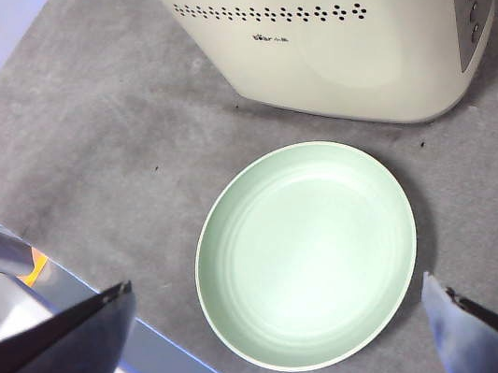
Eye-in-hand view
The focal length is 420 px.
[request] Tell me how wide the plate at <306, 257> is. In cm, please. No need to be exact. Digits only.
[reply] 20
